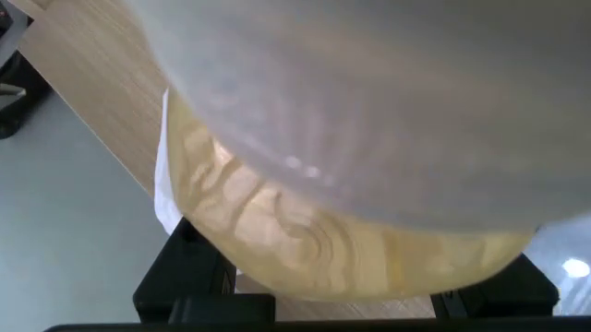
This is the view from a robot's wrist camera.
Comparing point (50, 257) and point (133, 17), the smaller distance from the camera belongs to point (133, 17).
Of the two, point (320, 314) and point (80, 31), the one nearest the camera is point (320, 314).
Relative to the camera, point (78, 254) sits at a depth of 110.0 cm.
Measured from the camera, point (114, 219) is 112.4 cm away.
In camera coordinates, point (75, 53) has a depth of 37.5 cm.
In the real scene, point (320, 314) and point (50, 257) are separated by 130.0 cm, point to point.
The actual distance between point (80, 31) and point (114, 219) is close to 92.0 cm.
